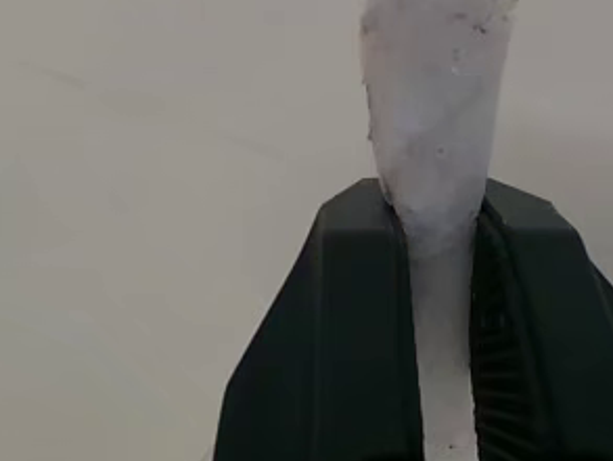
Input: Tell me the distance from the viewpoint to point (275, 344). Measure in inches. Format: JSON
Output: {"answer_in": 2.7}
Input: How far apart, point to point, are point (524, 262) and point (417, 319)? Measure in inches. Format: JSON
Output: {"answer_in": 0.6}
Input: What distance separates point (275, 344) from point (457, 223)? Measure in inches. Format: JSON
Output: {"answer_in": 0.9}
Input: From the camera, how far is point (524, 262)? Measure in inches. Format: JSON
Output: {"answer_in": 2.9}
